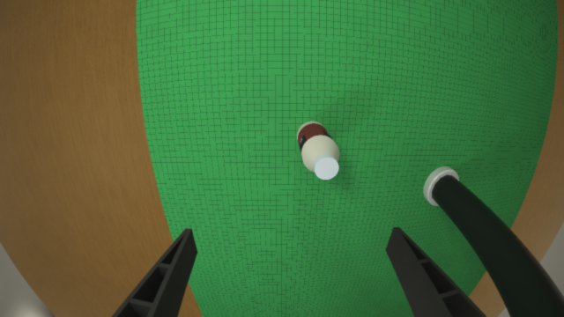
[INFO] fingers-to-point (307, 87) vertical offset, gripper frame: Up 1.9 in
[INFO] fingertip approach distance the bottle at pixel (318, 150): 7.4 in
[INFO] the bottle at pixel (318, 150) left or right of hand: Right
